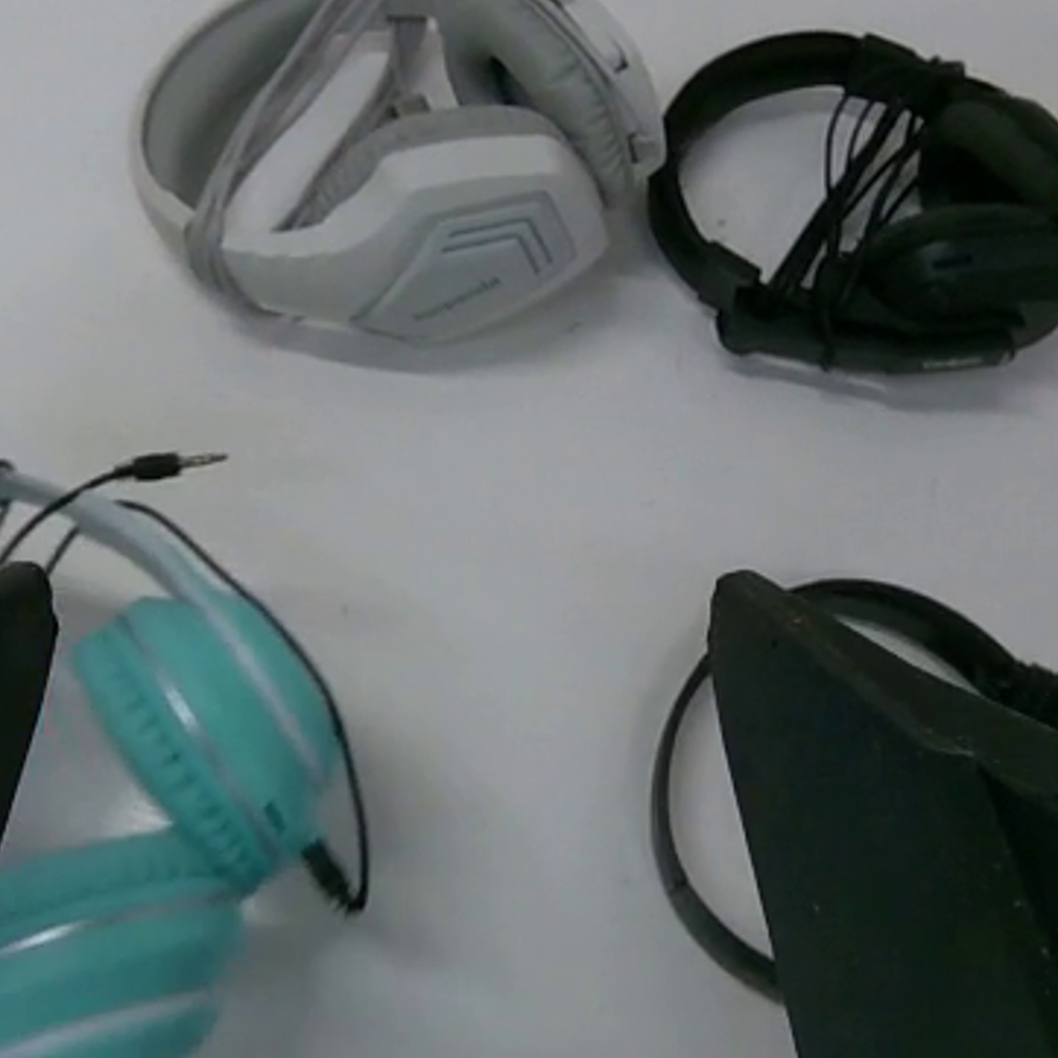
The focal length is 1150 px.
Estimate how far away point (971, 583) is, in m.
0.45
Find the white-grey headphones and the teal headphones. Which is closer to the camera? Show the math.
White-grey headphones: pixel (442, 220), depth ≈ 42.2 cm
Teal headphones: pixel (106, 939), depth ≈ 27.4 cm
Comparison: 27.4 < 42.2
Answer: teal headphones
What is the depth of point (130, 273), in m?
0.51
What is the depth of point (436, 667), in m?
0.43
